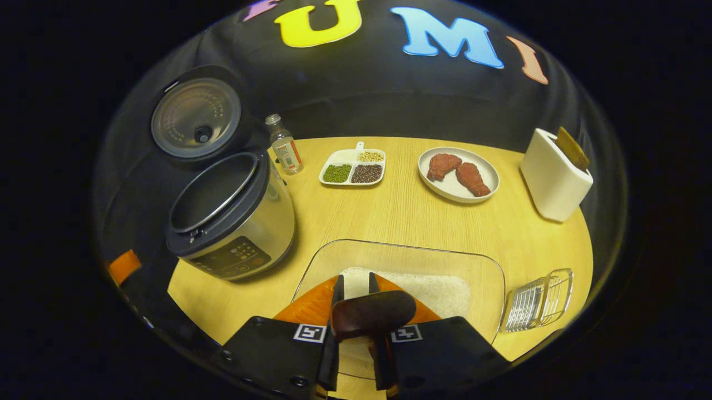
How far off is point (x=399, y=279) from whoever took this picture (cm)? 23.4 cm.
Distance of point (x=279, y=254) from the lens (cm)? 25.5 cm.
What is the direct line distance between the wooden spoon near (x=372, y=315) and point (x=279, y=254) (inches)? 9.1 in.
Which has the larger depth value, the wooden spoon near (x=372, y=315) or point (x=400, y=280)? Point (x=400, y=280).
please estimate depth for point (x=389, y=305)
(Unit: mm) 73 mm.
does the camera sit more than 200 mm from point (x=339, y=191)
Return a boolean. True
